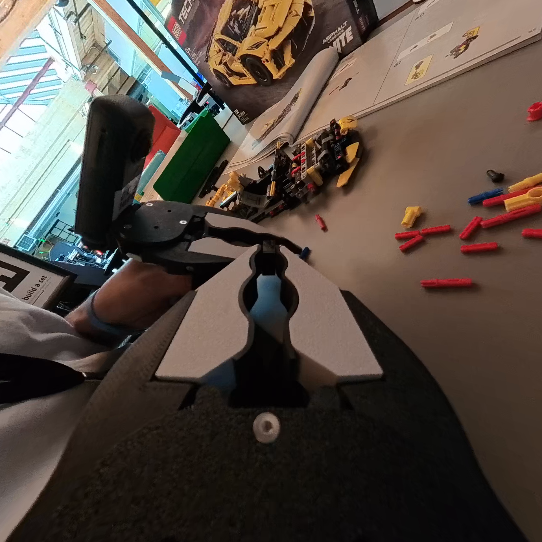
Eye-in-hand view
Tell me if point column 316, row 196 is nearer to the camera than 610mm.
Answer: yep
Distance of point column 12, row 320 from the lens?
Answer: 219mm
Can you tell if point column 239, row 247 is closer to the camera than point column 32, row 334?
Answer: yep
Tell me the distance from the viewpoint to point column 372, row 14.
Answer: 380mm
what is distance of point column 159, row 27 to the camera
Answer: 4766mm
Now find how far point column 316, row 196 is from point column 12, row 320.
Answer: 334mm
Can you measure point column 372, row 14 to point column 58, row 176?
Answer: 6655mm
